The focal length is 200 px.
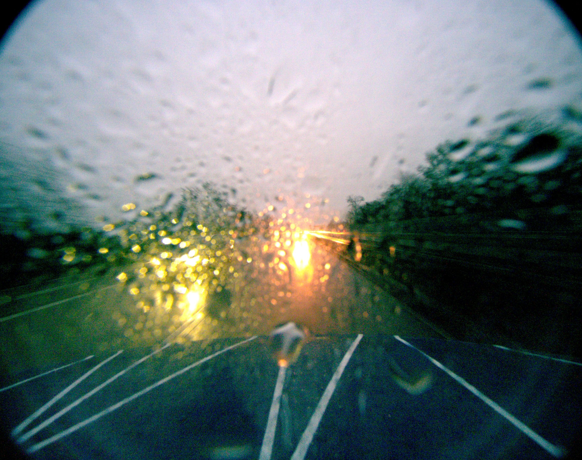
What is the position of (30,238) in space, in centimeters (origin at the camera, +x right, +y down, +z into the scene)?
(-1241, 30, 969)

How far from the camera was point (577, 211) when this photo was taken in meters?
13.9

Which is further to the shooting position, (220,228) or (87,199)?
(220,228)

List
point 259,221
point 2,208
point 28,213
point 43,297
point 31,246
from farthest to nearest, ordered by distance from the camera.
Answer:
point 259,221, point 28,213, point 2,208, point 31,246, point 43,297

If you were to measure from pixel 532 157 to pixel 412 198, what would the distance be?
16468mm

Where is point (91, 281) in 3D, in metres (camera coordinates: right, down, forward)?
(-7.77, 1.90, 7.89)

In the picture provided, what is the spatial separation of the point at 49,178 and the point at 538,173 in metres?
35.2

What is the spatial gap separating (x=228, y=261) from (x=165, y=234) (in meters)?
17.4

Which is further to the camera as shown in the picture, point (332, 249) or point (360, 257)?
point (332, 249)

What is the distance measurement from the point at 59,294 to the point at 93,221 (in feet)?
35.1

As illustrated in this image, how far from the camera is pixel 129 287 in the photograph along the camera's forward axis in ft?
22.0

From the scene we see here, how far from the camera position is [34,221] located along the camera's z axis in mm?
10377

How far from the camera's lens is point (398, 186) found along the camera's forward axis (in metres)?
40.0

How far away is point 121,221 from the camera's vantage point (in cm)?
1578

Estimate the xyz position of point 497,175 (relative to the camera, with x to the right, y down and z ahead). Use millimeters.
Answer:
(20907, -5784, 20793)

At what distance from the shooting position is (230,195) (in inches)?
1441

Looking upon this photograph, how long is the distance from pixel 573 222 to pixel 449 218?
1166 cm

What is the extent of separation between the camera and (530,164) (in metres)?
19.2

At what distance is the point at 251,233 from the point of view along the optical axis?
2044 inches

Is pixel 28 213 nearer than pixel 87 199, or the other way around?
pixel 28 213

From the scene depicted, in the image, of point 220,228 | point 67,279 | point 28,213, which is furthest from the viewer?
point 220,228

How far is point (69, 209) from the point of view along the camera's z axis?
42.1 ft

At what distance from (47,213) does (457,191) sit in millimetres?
39184
